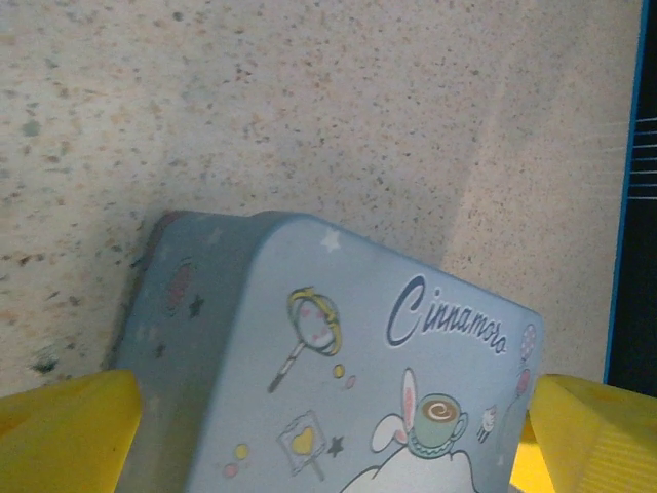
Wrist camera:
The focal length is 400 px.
When the spot at pixel (220, 104) and the spot at pixel (552, 37) are compared by distance to the camera, the closer is the spot at pixel (220, 104).
From the lens, the spot at pixel (381, 327) is about 11cm away.
Given the spot at pixel (158, 227) and the spot at pixel (364, 159), the farther one from the lens is the spot at pixel (364, 159).
The real-world distance between the spot at pixel (233, 113) and the spot at pixel (552, 37) is approximately 33cm.
Out of the spot at pixel (233, 113) and the spot at pixel (76, 308), the one further from the camera is the spot at pixel (233, 113).
The straight-line distance between the spot at pixel (220, 104) and the spot at pixel (381, 327) is 11cm.
Measured in 3D, the distance from the spot at pixel (364, 159) to the spot at pixel (158, 227) is 11cm.
